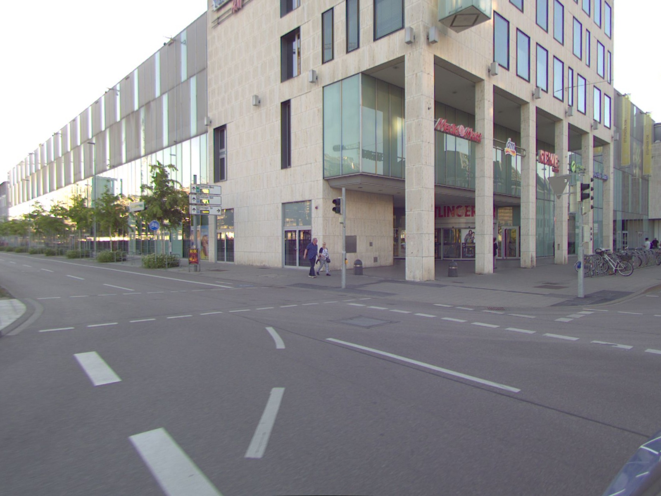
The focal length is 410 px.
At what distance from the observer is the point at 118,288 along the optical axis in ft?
44.2

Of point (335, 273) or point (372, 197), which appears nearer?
point (335, 273)

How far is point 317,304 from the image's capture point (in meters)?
10.4

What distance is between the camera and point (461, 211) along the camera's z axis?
3076cm

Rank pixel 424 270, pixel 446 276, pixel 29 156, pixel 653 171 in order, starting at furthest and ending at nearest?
pixel 29 156 → pixel 653 171 → pixel 446 276 → pixel 424 270

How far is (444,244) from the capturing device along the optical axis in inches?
1250

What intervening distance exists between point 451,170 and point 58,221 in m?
46.4

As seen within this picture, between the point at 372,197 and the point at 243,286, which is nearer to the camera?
the point at 243,286

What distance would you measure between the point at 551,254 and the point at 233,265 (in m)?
25.3

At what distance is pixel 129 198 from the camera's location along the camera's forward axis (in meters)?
33.6

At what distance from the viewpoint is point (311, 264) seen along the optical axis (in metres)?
18.3

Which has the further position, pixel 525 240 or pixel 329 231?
pixel 525 240

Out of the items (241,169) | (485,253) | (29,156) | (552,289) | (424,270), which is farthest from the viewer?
(29,156)

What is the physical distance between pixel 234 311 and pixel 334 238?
12732mm

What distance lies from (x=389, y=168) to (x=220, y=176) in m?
13.6

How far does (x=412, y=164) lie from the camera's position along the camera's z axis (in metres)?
17.0

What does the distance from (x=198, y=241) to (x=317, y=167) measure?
45.3ft

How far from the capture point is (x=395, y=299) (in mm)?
11570

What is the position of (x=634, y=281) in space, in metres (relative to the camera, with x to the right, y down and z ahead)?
(11.21, 1.19, 15.30)

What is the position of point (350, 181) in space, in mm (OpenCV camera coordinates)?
(970, -3129, 20087)

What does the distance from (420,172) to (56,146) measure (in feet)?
209

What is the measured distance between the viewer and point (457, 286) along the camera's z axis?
14.5m

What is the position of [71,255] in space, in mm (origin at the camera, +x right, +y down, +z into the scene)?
(-25293, 677, 39644)
